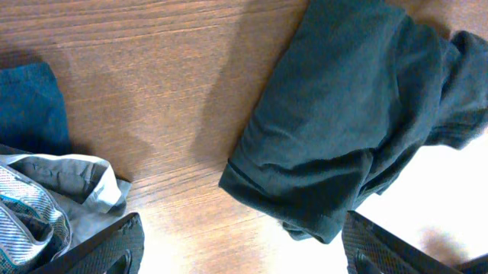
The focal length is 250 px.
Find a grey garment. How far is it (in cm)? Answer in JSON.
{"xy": [69, 176], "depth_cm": 22.3}
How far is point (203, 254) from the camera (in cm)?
32.0
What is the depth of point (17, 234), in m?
0.170
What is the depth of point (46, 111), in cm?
21.2
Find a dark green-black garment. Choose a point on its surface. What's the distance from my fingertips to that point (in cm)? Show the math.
Where the fingertips would meet: at (242, 225), depth: about 9.5 cm
Dark green-black garment: at (375, 93), depth: about 24.6 cm
Ahead = object depth - fingertip depth = 24.6 - 9.5 = 15.1 cm
Right of the fingertips: about 13.1 cm
Down from the fingertips: about -7.7 cm
Straight-line distance = sqrt(ahead^2 + right^2 + down^2) = sqrt(15.1^2 + 13.1^2 + (-7.7)^2) = 21.4 cm
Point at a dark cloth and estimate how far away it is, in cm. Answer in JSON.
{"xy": [33, 111], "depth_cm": 20.8}
